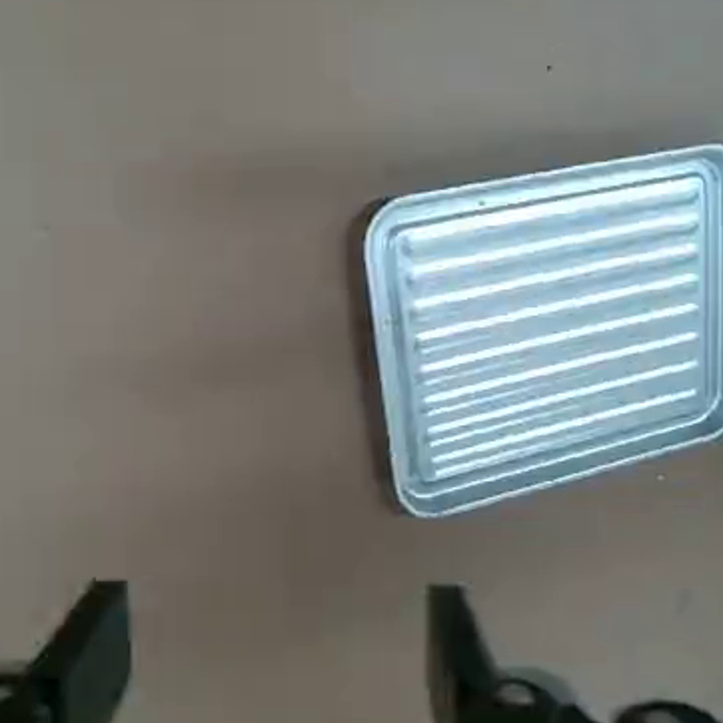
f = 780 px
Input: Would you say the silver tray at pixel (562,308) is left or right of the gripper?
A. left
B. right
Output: B
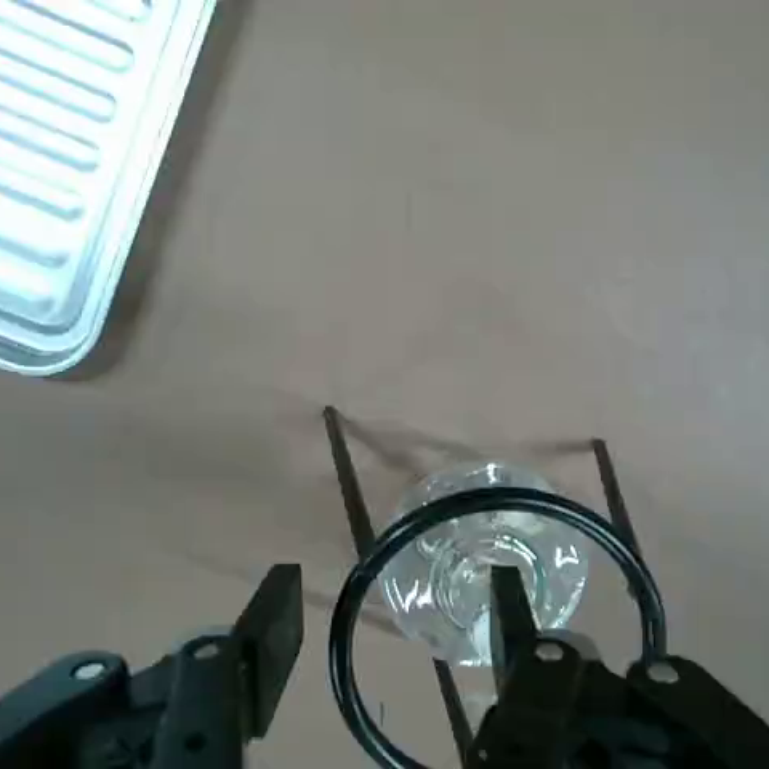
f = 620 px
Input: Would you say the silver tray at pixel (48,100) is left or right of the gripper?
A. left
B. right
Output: A
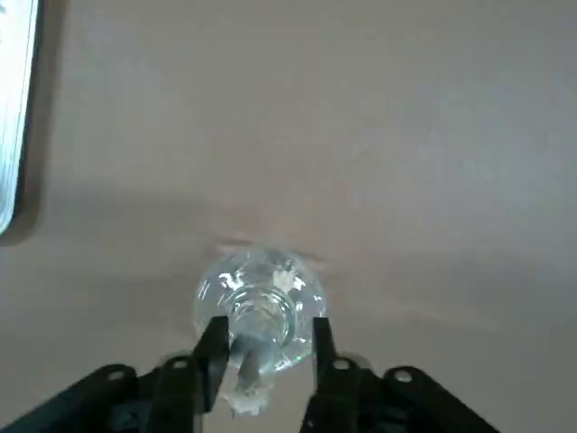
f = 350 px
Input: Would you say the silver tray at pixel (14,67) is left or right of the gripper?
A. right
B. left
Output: B
